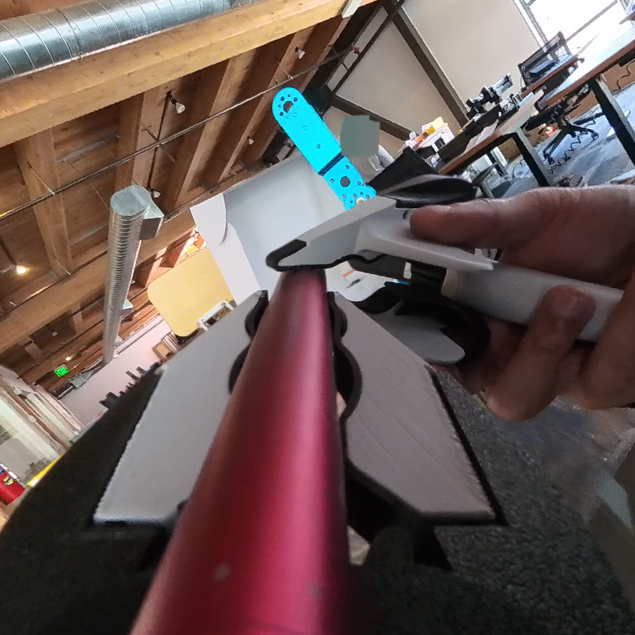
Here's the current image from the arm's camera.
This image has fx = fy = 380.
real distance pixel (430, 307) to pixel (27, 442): 6040 millimeters
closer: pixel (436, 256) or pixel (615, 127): Pixel (436, 256)
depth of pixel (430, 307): 184 millimeters
